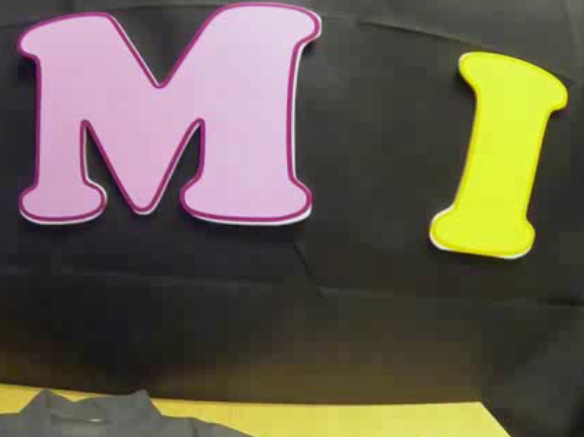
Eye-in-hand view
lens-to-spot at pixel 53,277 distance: 52.7 cm.
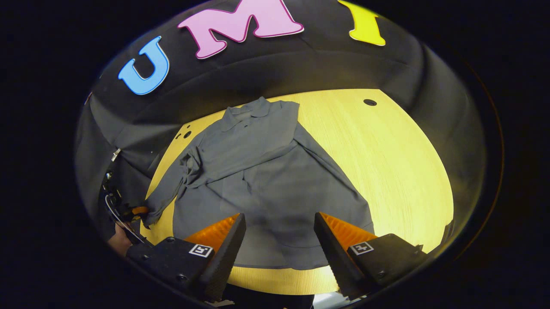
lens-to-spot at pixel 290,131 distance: 37.3 cm.
